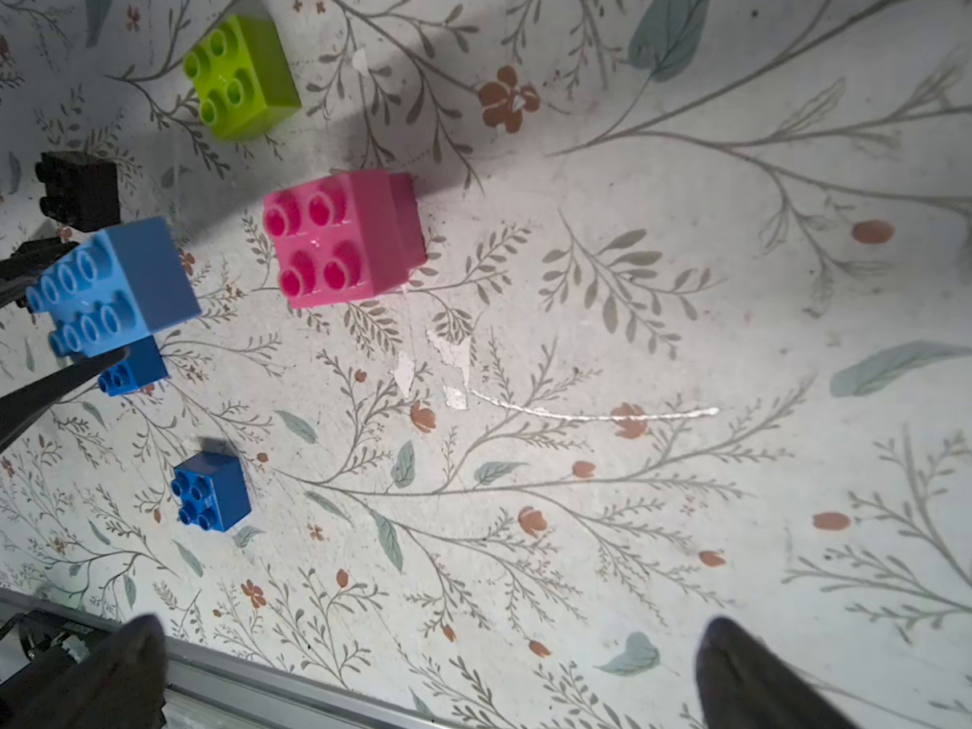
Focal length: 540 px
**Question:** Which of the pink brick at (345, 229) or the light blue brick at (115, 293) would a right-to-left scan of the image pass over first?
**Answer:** the pink brick

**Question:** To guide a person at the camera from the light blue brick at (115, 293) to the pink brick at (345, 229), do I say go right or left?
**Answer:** right

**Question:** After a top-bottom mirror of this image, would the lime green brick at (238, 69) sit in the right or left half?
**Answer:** left

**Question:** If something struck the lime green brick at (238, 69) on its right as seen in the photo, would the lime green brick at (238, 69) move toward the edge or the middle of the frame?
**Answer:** the edge

